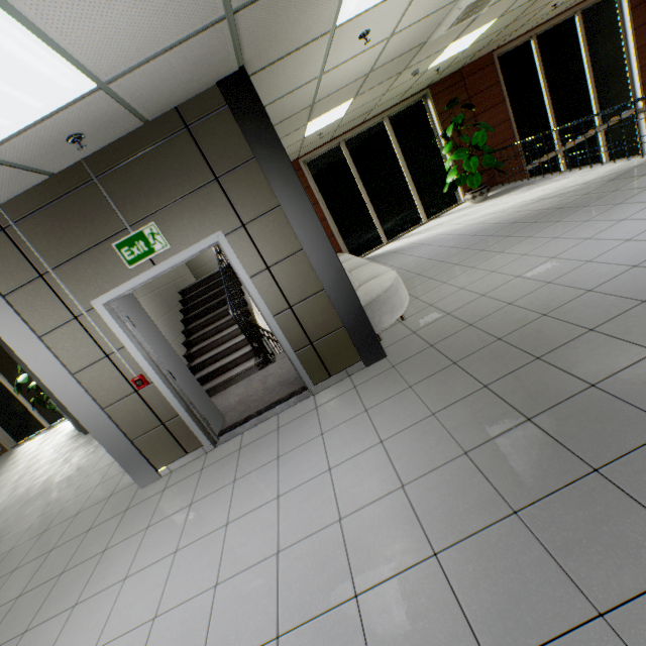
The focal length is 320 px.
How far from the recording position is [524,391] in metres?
2.49

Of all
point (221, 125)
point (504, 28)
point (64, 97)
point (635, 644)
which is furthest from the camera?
point (504, 28)

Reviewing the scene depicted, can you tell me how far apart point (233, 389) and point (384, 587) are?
413 cm

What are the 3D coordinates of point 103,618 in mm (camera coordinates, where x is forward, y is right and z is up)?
(2523, -1715, -2307)

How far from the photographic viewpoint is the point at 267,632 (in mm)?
1861

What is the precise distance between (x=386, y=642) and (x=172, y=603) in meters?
1.67

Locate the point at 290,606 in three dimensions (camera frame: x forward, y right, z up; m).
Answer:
(1.93, -0.20, -1.69)

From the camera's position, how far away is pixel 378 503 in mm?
2250

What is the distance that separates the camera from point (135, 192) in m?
3.13

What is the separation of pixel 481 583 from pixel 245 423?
3.16 m

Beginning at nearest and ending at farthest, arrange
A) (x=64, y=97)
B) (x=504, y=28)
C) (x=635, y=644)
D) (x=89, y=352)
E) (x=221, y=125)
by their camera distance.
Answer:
(x=635, y=644) → (x=64, y=97) → (x=221, y=125) → (x=89, y=352) → (x=504, y=28)

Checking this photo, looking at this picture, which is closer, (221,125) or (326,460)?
(326,460)

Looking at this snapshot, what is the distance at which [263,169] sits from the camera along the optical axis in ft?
10.5

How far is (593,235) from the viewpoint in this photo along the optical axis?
162 inches

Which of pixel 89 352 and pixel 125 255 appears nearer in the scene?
pixel 125 255

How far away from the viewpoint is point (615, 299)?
2900 millimetres

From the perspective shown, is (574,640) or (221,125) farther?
(221,125)

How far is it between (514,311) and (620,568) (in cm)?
253

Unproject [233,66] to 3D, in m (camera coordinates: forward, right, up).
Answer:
(2.85, -0.79, 2.26)

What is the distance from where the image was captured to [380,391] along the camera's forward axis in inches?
134

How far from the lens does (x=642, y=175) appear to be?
5.07 metres

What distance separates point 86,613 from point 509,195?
10.1m

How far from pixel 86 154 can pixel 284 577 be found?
12.6ft
